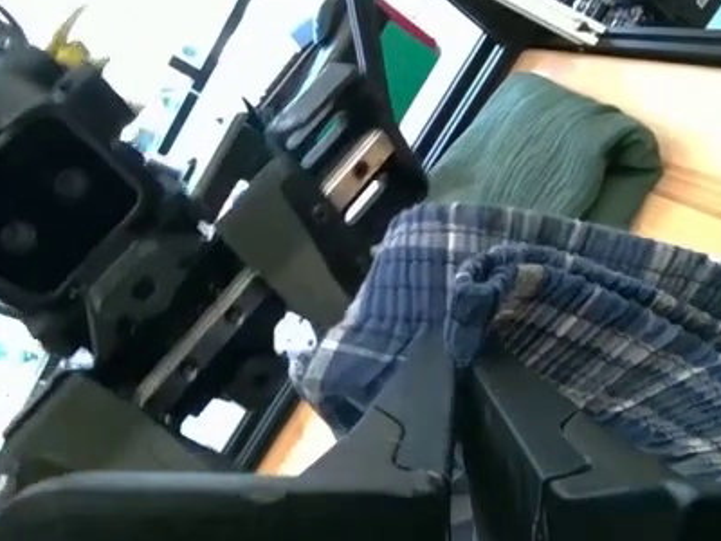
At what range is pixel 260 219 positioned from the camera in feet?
0.567

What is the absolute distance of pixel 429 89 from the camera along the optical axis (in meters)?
0.678

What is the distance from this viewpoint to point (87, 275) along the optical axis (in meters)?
0.173

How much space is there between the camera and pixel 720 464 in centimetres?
12.5

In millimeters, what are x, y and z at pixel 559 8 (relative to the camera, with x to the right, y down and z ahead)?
(181, -238, 517)

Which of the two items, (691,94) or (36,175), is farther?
(691,94)

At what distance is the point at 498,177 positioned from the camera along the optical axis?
46.8 cm

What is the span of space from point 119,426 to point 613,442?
130mm

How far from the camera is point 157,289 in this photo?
177mm

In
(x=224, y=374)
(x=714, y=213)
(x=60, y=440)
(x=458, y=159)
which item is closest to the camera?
(x=60, y=440)

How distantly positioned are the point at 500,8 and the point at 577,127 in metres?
0.226

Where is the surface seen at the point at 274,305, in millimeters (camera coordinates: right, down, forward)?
(-28, 11, 192)

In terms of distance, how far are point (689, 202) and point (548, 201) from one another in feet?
0.297

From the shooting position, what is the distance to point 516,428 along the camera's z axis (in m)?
0.070

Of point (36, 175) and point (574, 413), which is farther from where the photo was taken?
point (36, 175)

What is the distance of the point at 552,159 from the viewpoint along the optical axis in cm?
41.6

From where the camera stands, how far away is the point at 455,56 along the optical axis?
666 millimetres

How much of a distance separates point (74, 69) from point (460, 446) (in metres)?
0.142

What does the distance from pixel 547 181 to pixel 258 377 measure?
0.290 m

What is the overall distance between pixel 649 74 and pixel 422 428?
17.82 inches

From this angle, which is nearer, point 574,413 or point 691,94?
point 574,413

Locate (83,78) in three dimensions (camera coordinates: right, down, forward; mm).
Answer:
(-74, -52, 159)

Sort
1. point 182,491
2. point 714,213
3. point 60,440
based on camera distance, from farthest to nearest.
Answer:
point 714,213
point 60,440
point 182,491
